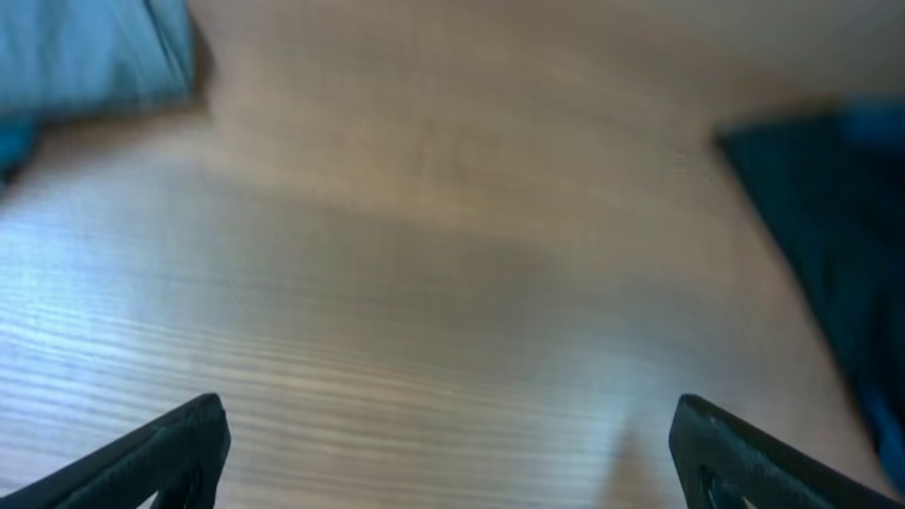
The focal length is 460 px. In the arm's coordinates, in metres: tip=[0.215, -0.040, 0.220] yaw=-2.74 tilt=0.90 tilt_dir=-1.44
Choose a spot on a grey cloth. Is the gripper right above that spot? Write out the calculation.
Grey cloth: pixel (95, 54)
Spot straight below the gripper: (334, 436)
Gap right in the image ≈ -0.182 m
Gap up in the image ≈ 0.228 m
Image right, in the arm's axes = (cos(yaw), sin(yaw)) = (cos(-2.74), sin(-2.74)) = (-0.920, -0.391)
Image up, in the arm's axes = (-sin(yaw), cos(yaw)) = (0.391, -0.920)
Move = gap right × image right + gap up × image up = -0.182 × (-0.920, -0.391) + 0.228 × (0.391, -0.920) = (0.257, -0.139) m
New position = tip + move = (0.215, -0.040) + (0.257, -0.139) = (0.472, -0.179) m
Length of the move = √(0.257² + (-0.139)²) = 0.292 m
Lined up (within 0.02 m)? 0.292 ≥ 0.02, so no
